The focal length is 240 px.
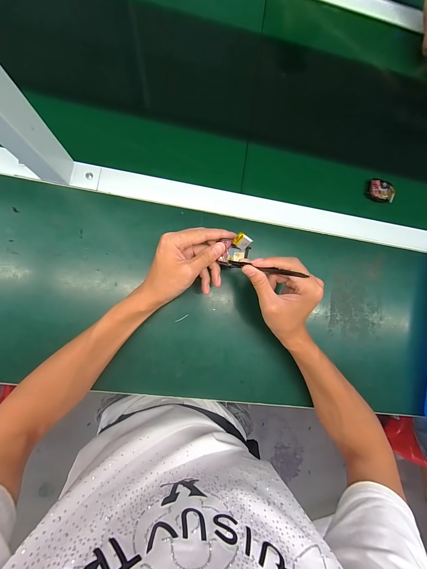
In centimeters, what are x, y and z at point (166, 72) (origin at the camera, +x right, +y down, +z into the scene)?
(-14.1, -64.3, 73.0)

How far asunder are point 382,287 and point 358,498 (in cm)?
32.0

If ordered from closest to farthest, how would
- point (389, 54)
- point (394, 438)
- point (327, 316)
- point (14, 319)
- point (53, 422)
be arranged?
point (53, 422) → point (14, 319) → point (327, 316) → point (389, 54) → point (394, 438)

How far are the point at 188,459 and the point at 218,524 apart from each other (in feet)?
0.380

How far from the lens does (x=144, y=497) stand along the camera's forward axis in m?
0.258

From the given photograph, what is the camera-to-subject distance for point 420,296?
458 mm

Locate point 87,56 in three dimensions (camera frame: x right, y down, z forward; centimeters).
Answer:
(-29.6, -53.5, 56.7)

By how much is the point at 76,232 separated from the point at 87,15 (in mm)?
509

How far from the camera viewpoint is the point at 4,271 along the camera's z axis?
350 millimetres

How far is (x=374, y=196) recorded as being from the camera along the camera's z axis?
0.438 metres

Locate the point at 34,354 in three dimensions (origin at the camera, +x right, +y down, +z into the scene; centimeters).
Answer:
(-26.3, 10.3, 35.5)

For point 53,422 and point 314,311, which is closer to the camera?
point 53,422

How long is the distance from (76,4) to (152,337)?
2.220ft

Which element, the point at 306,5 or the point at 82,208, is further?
the point at 306,5

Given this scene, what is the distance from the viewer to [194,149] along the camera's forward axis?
0.474 meters

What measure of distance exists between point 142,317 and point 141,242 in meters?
0.122

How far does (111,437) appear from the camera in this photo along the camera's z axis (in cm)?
39.7

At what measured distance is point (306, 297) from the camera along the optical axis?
29.9 centimetres

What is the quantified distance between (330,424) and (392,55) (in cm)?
74.7

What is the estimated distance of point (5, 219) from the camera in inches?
13.76

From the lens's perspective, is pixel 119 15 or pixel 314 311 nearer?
pixel 314 311

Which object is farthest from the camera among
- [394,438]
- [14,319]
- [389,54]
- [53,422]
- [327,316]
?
[394,438]

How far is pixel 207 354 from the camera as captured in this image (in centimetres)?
38.2
